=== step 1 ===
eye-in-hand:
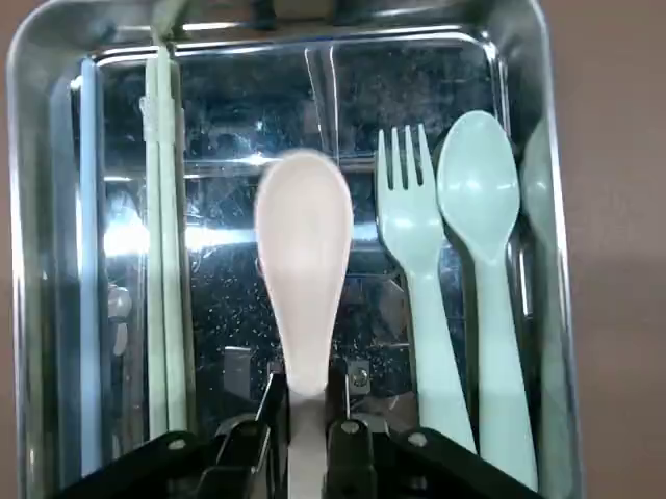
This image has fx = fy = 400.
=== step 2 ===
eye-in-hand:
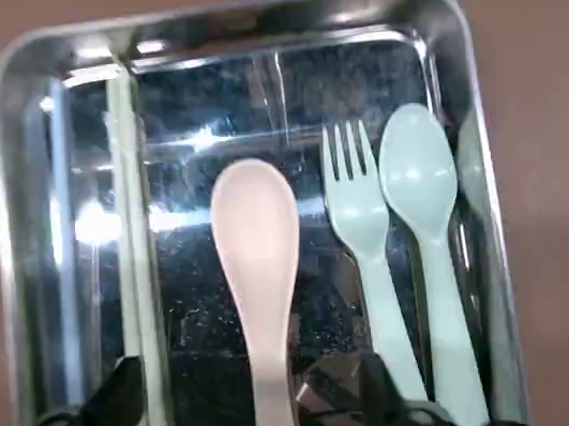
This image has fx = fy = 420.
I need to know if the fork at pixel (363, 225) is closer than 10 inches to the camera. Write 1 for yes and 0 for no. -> 1
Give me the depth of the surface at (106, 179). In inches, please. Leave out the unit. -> 7.4
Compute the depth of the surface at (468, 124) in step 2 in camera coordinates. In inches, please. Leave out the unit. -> 6.8
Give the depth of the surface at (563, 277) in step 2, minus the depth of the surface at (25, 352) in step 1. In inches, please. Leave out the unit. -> 1.3
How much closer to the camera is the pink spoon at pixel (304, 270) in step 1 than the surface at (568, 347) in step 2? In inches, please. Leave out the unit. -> 1.3
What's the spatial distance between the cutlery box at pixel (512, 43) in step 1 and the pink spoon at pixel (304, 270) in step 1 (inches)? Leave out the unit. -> 4.8
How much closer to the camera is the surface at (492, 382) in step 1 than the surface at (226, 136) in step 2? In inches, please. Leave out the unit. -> 1.3
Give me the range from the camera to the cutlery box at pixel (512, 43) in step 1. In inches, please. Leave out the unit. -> 6.2
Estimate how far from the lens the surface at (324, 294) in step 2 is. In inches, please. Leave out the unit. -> 7.2
